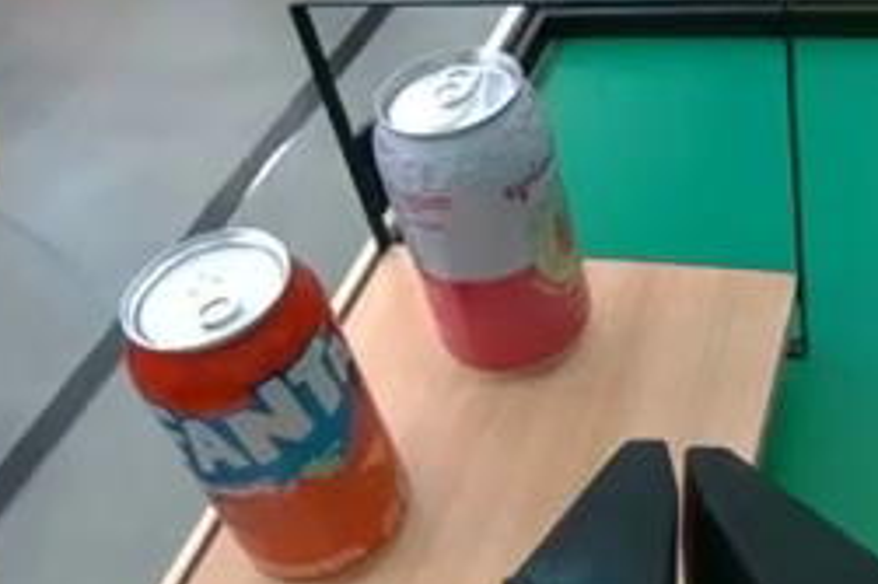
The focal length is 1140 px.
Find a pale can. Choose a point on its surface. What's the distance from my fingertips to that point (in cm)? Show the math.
Where the fingertips would meet: at (678, 491), depth ≈ 11.0 cm
Pale can: at (487, 211), depth ≈ 40.6 cm
Ahead = object depth - fingertip depth = 40.6 - 11.0 = 29.6 cm
Right of the fingertips ≈ -4.1 cm
Down from the fingertips ≈ -4.8 cm
Straight-line distance = √(ahead² + right² + down²) = √(29.6² + (-4.1)² + (-4.8)²) = 30.3 cm
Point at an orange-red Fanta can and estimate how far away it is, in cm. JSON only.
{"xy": [260, 403], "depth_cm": 34.4}
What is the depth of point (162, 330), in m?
0.340
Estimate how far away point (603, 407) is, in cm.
44.9
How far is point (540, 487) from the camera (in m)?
0.425
